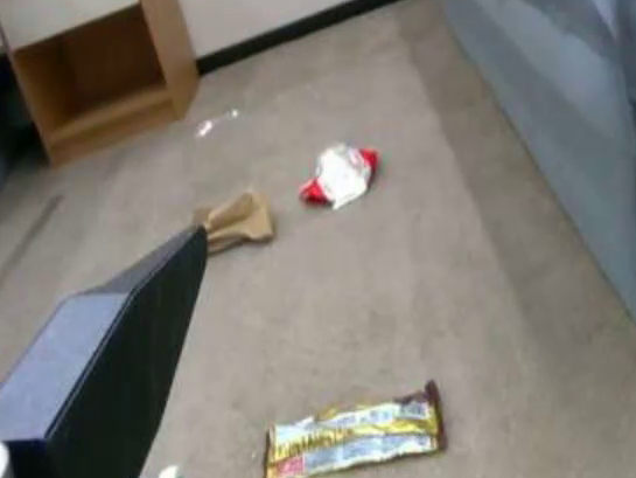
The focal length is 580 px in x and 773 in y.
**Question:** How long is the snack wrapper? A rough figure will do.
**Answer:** 20 centimeters

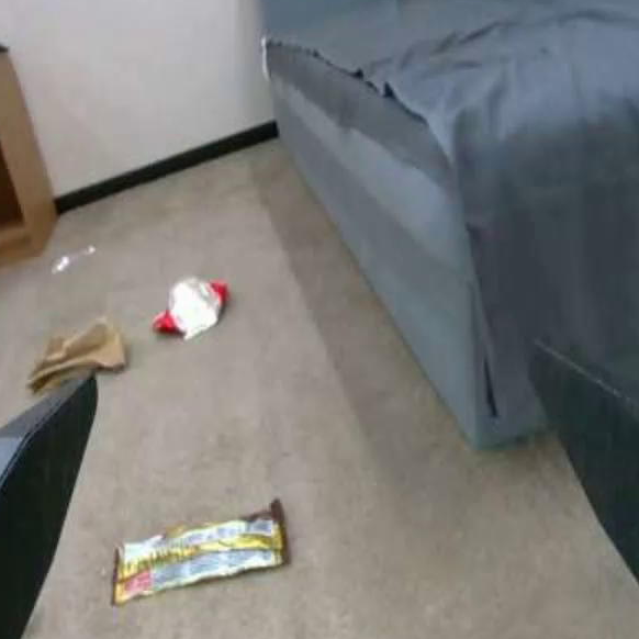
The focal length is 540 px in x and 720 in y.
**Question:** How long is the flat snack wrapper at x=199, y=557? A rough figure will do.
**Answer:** 20 centimeters

